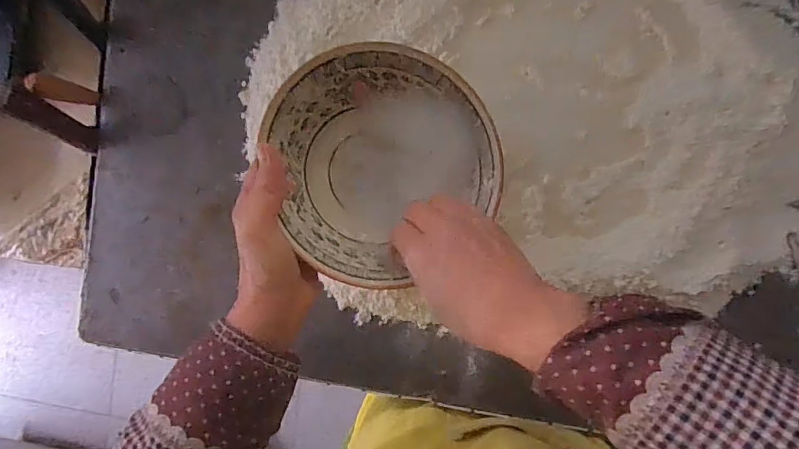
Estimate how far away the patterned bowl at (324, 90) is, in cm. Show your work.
Endpoints: (380, 41), (380, 290)
True size ≈ 21.8 cm
Size in the image = 290 − 41 = 249 px
Focal length ≈ 470 px
Distance = focal length × true size ÷ size in the image = 470 × 21.8 ÷ 249 = 41.1 cm
